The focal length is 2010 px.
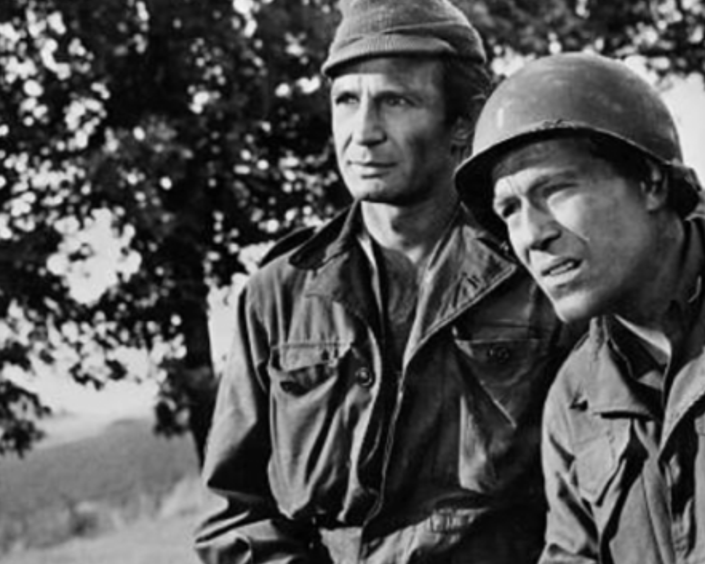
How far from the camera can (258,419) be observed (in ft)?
13.0

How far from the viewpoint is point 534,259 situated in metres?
3.07

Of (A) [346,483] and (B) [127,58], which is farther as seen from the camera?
(B) [127,58]

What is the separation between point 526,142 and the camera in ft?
10.1

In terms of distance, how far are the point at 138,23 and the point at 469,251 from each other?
197 inches

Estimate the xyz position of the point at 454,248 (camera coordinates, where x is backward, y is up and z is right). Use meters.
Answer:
(-3.89, 0.06, 0.20)

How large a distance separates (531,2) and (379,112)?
4814mm

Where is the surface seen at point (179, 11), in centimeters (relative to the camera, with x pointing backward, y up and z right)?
(-861, 115, -73)

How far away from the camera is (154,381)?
8.36 m

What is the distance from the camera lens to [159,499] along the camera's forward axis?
9190mm

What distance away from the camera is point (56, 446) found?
869 centimetres

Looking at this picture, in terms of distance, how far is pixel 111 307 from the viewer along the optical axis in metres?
8.43

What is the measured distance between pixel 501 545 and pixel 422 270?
56cm

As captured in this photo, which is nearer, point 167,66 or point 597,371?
point 597,371

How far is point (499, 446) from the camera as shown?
3.75 metres

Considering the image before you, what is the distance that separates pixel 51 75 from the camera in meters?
8.57

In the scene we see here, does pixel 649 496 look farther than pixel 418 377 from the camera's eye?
No

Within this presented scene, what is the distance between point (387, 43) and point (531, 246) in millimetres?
898

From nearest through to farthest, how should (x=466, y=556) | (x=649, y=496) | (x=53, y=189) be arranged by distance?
(x=649, y=496), (x=466, y=556), (x=53, y=189)

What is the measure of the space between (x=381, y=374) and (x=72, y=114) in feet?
16.1

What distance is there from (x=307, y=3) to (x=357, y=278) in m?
4.81

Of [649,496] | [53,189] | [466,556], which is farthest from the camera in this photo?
[53,189]

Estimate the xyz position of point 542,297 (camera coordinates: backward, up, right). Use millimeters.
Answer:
(-3853, -31, 365)
